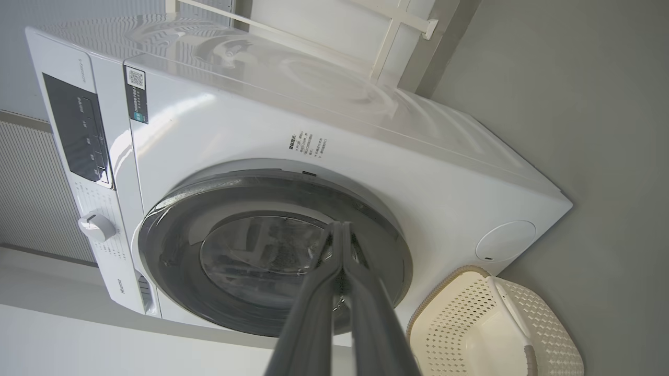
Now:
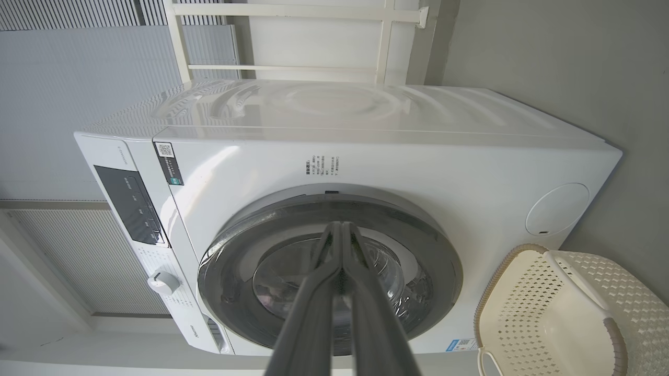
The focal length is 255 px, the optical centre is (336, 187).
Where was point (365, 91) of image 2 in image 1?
[361, 82]
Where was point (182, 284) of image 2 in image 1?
[119, 233]
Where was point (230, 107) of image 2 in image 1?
[216, 55]
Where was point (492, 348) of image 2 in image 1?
[418, 353]
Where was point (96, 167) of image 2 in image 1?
[45, 76]
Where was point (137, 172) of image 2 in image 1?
[95, 95]
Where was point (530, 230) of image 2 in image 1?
[478, 254]
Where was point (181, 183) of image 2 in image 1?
[145, 120]
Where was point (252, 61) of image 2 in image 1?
[248, 14]
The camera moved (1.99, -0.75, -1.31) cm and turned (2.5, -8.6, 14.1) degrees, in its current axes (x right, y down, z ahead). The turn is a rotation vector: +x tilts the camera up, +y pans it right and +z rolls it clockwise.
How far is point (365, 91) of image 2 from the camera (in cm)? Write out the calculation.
Same point in image 1: (361, 82)
Lens distortion: small
Corrected for the turn = (361, 82) rotated by (-2.5, 8.6, -14.1) degrees = (374, 85)
Shift in x = 374 - 365 = 9 px, too small to triangulate
Depth ≈ 59.5 cm
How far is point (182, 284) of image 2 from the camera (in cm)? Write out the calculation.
Same point in image 1: (119, 233)
Lens distortion: too large to triangulate
Depth ≈ 49.2 cm
